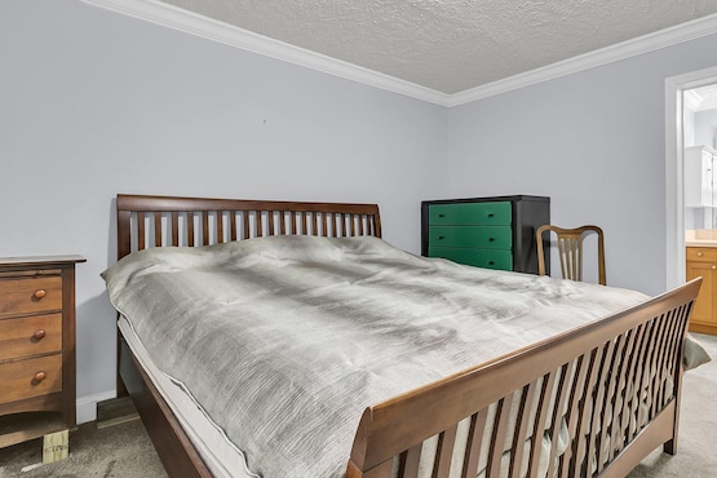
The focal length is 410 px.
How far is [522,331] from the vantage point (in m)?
1.20

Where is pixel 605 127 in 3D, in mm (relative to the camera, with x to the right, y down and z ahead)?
(1972, -894, 3262)

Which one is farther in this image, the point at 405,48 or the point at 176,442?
the point at 405,48

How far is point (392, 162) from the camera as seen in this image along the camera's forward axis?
3.86 metres

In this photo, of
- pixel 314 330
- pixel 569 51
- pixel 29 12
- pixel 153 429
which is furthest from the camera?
pixel 569 51

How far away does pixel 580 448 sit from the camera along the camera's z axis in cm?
119

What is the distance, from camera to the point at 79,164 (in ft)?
7.48

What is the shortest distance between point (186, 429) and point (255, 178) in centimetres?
206

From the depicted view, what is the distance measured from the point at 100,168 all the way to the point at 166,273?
0.90 meters

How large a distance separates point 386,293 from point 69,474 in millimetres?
1552

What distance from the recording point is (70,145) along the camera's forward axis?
2251 millimetres

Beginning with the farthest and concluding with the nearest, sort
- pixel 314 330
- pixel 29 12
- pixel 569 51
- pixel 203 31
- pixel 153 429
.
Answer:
pixel 569 51 → pixel 203 31 → pixel 29 12 → pixel 153 429 → pixel 314 330

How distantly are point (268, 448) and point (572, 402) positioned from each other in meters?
0.83

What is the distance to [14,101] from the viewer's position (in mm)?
2097

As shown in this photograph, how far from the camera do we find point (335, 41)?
2.99 m

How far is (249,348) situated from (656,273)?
316 centimetres

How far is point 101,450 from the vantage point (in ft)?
6.35

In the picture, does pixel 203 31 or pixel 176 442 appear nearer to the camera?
pixel 176 442

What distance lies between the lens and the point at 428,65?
3423 mm

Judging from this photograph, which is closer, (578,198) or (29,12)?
(29,12)

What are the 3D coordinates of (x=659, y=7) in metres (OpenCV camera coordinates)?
(1.86, -1.44, 2.52)

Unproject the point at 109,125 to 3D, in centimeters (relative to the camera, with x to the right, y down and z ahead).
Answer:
(-145, -66, 237)

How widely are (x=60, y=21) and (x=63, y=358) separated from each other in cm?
180
